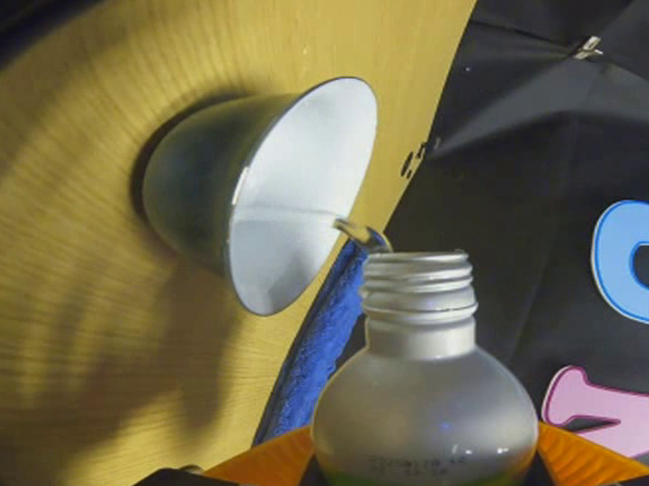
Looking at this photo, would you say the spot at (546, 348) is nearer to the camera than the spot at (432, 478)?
No.
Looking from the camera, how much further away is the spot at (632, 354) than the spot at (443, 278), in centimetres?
31.2
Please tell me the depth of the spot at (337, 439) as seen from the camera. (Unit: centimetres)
8.4
